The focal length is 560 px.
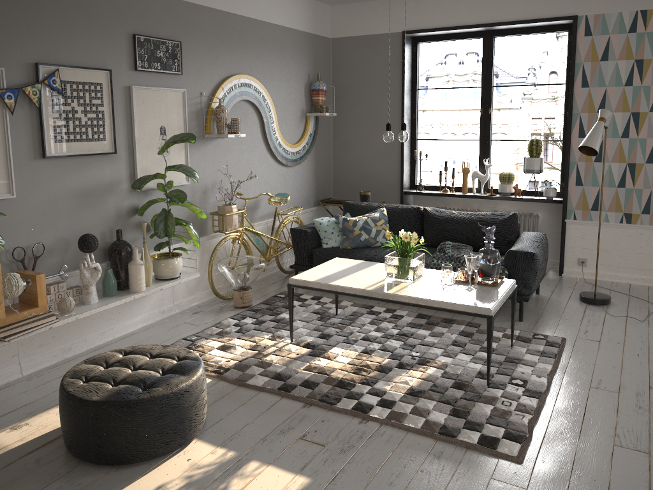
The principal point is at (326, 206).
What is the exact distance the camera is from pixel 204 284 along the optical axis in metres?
5.16

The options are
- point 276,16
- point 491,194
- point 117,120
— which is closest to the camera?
point 117,120

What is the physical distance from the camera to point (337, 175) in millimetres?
7105

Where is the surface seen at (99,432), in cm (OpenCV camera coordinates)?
(-105, 105, 262)

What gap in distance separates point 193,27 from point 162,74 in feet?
1.87

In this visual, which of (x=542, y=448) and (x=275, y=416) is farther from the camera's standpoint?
(x=275, y=416)

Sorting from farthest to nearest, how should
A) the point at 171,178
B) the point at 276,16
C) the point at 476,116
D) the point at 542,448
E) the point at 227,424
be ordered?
the point at 476,116 → the point at 276,16 → the point at 171,178 → the point at 227,424 → the point at 542,448

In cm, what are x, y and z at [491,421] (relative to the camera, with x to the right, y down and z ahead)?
(88, 115, 301)

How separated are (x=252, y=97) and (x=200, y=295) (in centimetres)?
197

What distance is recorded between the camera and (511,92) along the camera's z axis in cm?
3543

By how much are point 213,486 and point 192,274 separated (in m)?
2.26

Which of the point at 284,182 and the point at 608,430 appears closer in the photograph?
the point at 608,430

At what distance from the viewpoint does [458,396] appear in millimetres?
3290

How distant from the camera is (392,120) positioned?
664cm

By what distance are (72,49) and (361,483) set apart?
3.25m

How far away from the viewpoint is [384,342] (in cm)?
411

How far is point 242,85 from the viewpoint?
5392 mm

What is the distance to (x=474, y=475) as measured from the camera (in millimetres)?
2598

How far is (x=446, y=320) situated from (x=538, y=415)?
1495mm

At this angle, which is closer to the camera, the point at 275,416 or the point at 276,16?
the point at 275,416

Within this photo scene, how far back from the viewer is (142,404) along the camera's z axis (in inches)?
104

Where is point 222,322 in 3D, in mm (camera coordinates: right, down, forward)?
(-837, 937, 4557)

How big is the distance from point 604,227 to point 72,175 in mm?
4905
